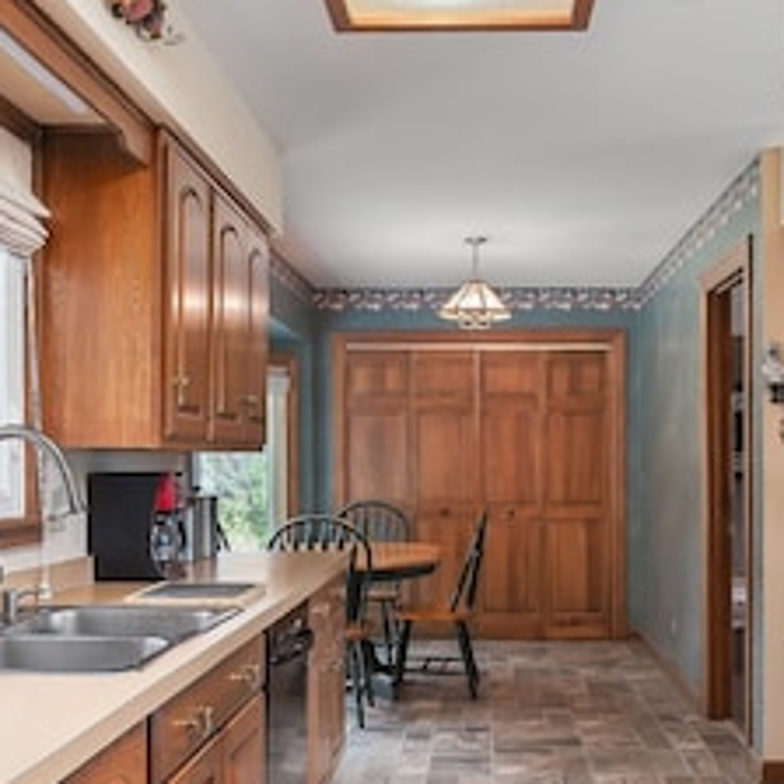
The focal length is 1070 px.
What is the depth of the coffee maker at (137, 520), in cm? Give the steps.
Edge pixels: (131, 471), (131, 582)
Real span ≈ 32.1 cm
Apparent span = 582 - 471 = 111 px
Distance = focal length · real span / apparent span = 1070 · 32.1 / 111 = 309.4 cm
